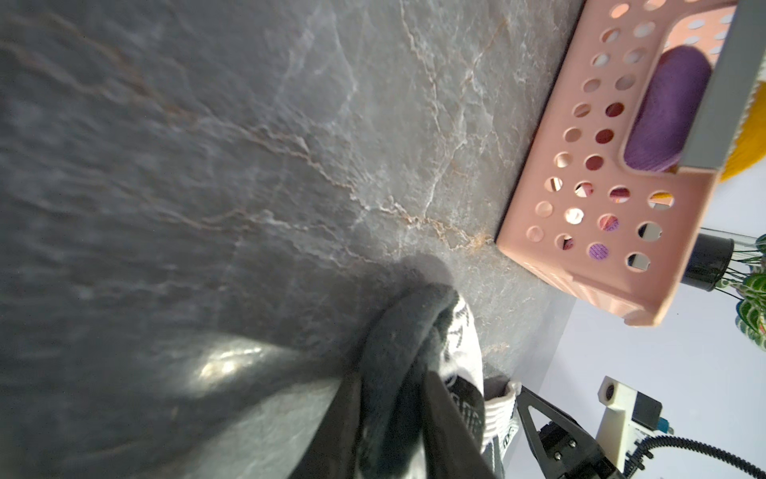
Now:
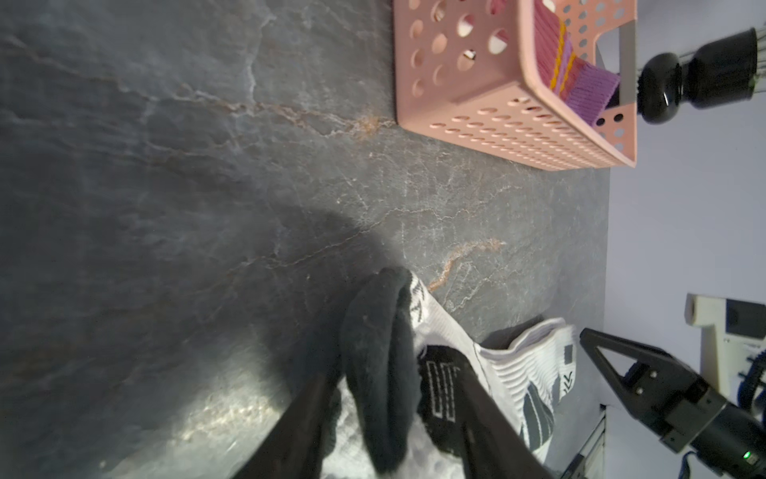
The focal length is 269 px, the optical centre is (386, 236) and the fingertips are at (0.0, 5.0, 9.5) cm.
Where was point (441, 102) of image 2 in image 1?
[554, 263]
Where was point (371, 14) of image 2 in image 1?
[517, 146]
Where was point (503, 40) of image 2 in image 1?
[643, 265]
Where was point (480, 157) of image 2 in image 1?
[524, 273]
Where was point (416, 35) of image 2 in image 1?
[551, 189]
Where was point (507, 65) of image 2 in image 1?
[639, 288]
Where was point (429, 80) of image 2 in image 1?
[549, 236]
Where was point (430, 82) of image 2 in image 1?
[550, 239]
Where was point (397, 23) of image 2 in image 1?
[533, 160]
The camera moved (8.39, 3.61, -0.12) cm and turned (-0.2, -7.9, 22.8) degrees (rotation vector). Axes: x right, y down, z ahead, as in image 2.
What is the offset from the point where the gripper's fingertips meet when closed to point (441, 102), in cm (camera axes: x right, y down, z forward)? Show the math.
In image 1: (554, 263)
Lens distortion: small
With the camera's turn undone = (554, 263) rotated by (0.2, 7.9, -22.8) degrees = (607, 183)
Parallax in x = 607 - 441 = 166 px
Pixels from centre = 607 - 386 = 221 px
Depth = (focal length * move right - pixels from centre * move ahead) / parallax = (269 * 8.39 - 221 * (-0.12)) / 166 = (2256.91 - (-26.52)) / 166 = 2283.43 / 166 = 13.8 cm
Right of the camera: about 2.8 cm
Down from the camera: about -6.4 cm
Offset = (right, down, depth) - fingertips = (2.8, -6.4, 13.8) - (0.0, 5.0, 9.5) = (2.8, -11.4, 4.3) cm
Between the fingers? no
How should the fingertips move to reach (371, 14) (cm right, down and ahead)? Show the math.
In image 1: (517, 146)
Lens distortion: small
With the camera's turn undone = (517, 146) rotated by (0.2, 7.9, -22.8) degrees = (515, 84)
Parallax in x = 515 - 371 = 144 px
Pixels from centre = 515 - 386 = 129 px
Depth = (focal length * move right - pixels from centre * move ahead) / parallax = (269 * 8.39 - 129 * (-0.12)) / 144 = (2256.91 - (-15.48)) / 144 = 2272.39 / 144 = 15.8 cm
Right of the camera: about -0.9 cm
Down from the camera: about -12.2 cm
Offset = (right, down, depth) - fingertips = (-0.9, -12.2, 15.8) - (0.0, 5.0, 9.5) = (-0.9, -17.2, 6.3) cm
Between the fingers? no
